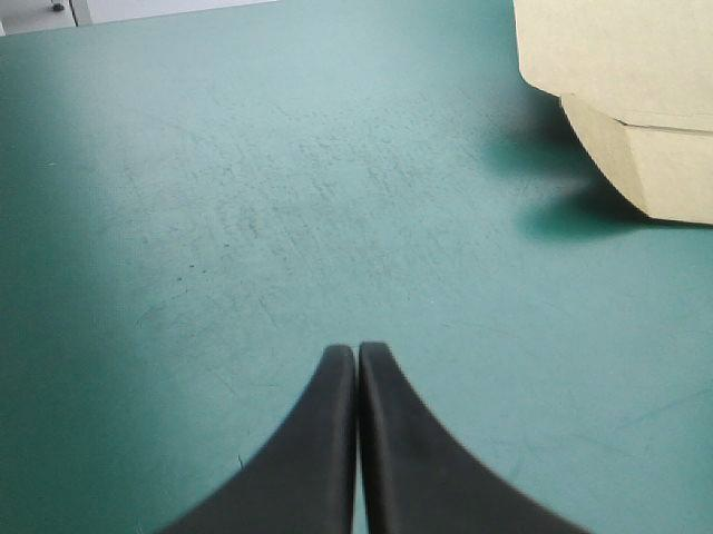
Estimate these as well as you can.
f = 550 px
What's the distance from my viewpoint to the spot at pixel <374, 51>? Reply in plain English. The camera is 62.2cm from the spot at pixel <374, 51>.
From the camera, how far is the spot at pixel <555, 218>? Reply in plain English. 44.1cm from the camera.
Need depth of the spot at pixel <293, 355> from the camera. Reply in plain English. Its depth is about 33.3cm.
